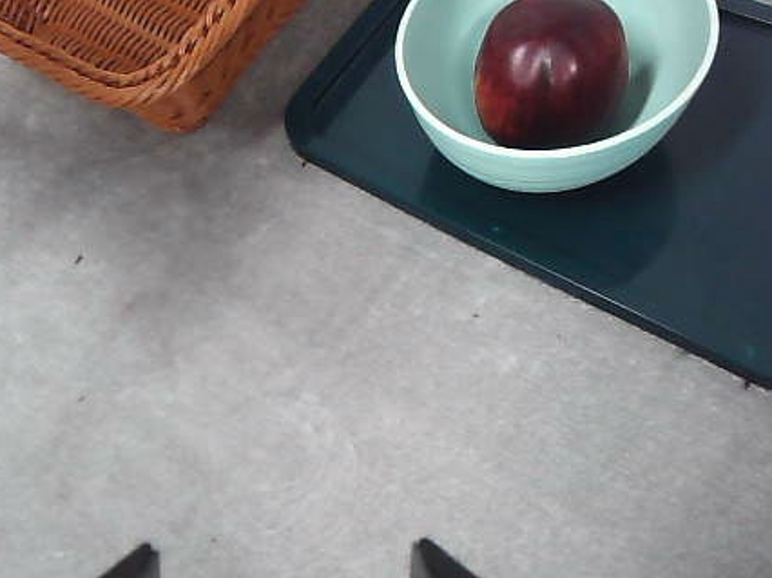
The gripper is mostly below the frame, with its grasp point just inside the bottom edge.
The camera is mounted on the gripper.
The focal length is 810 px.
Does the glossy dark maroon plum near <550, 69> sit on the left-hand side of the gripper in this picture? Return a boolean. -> false
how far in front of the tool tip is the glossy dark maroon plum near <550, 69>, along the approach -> approximately 23.6 cm
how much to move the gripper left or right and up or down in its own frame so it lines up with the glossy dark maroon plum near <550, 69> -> 10.4 cm to the right; 6.7 cm up
